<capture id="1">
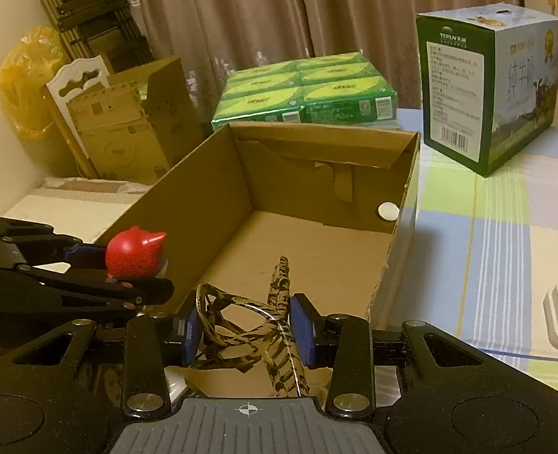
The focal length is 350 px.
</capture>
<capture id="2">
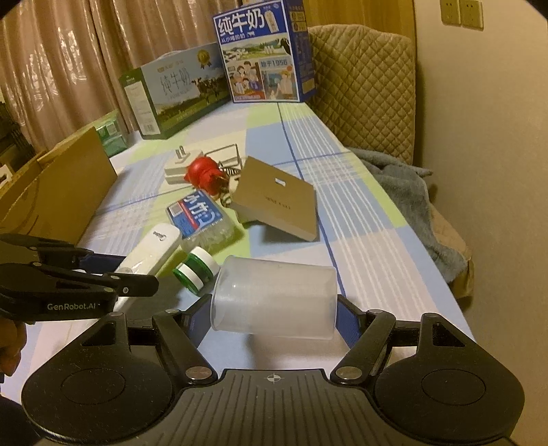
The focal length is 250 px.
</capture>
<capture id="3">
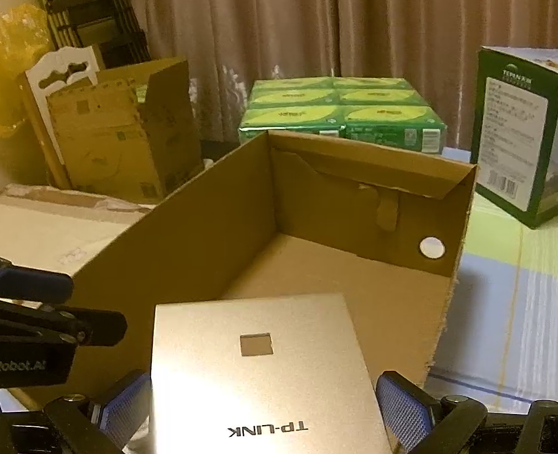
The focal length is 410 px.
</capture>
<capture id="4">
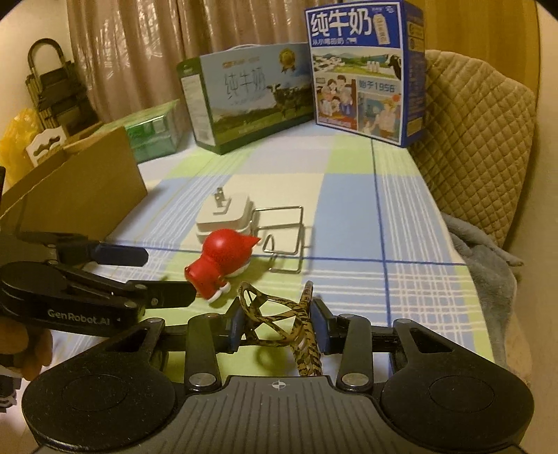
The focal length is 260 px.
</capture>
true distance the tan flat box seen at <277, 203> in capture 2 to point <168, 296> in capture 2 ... 0.143 m.
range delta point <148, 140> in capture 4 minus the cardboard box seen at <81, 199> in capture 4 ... 0.234 m.
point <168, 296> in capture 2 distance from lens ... 0.232 m.
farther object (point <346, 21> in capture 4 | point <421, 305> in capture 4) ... Point <346, 21> in capture 4.
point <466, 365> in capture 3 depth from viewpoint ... 0.310 m.
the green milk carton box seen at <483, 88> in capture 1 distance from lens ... 0.353 m.
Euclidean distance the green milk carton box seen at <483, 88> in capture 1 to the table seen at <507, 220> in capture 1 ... 0.161 m.
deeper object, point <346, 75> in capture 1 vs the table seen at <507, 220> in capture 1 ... Point <346, 75> in capture 1.
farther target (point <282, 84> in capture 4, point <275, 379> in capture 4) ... Point <282, 84> in capture 4.
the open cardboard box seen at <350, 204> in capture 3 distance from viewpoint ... 0.408 m.
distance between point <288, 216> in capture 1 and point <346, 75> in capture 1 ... 0.261 m.
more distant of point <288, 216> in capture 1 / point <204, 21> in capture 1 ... Point <204, 21> in capture 1.
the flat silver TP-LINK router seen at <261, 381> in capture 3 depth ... 0.133 m.
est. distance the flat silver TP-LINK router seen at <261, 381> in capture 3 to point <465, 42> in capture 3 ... 1.414 m.
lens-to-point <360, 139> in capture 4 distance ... 0.470 m.
